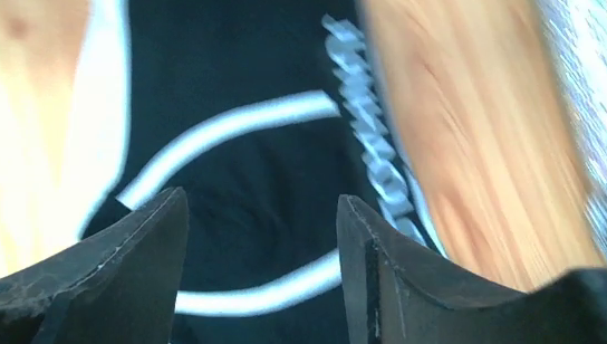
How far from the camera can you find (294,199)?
0.296 m

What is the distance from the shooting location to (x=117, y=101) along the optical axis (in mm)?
322

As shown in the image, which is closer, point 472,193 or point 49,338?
point 49,338

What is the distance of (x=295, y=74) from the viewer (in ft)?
1.025

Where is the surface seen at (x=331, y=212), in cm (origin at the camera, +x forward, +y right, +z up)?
(29.8, 1.7, -2.5)

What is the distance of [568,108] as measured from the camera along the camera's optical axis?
28.5cm

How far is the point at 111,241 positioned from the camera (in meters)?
0.099

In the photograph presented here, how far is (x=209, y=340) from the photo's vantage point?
306 millimetres

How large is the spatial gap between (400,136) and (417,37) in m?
0.067

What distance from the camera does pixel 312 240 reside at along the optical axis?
0.296 metres

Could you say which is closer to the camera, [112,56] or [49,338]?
[49,338]

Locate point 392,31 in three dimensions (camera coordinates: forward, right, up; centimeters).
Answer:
(31.4, 5.8, 9.3)

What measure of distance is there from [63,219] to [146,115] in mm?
90

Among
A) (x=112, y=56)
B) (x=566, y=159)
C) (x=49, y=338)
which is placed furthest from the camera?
(x=112, y=56)

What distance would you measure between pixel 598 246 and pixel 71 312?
0.286 m

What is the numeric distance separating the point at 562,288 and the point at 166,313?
4.35 inches

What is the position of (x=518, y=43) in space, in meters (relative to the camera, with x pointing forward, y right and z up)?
(0.309, 0.138, 0.083)

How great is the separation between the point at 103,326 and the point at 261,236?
0.211 meters

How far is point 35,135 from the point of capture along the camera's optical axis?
1.062 feet

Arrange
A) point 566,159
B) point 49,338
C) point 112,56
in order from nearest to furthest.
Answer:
point 49,338 → point 566,159 → point 112,56

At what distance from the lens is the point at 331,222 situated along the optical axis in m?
0.297

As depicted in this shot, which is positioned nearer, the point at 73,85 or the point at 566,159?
the point at 566,159

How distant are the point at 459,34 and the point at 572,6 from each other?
0.065 metres
